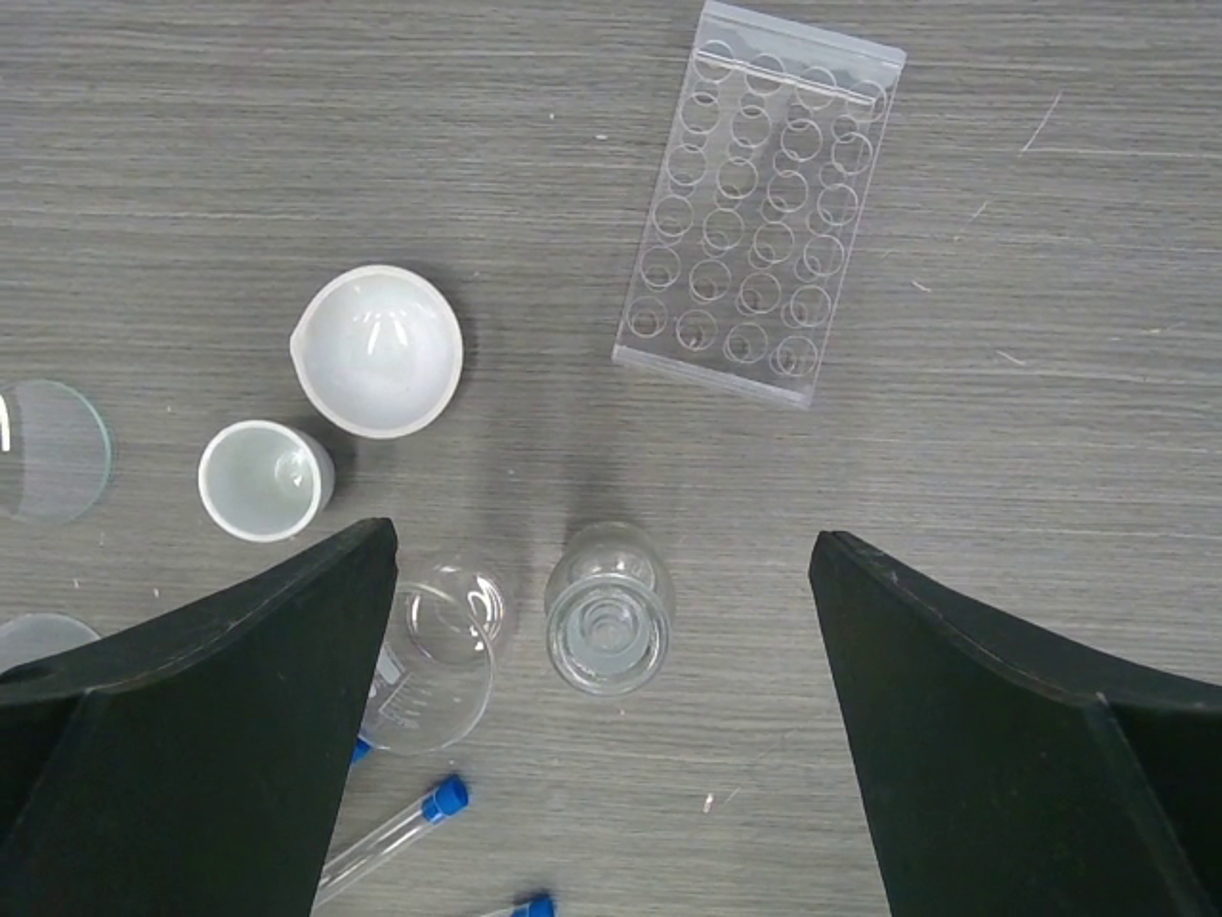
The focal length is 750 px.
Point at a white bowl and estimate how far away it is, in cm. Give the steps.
Pixel: (375, 348)
Endpoints: (320, 292), (440, 412)
Size in pixels = √((440 − 320)² + (412 − 292)²) = 170 px
True size ≈ 6.5 cm
Distance = focal length × true size ÷ size in pixels = 750 × 6.5 ÷ 170 = 28.7 cm
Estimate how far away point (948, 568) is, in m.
0.310
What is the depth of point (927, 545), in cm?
30.9
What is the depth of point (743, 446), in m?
0.308
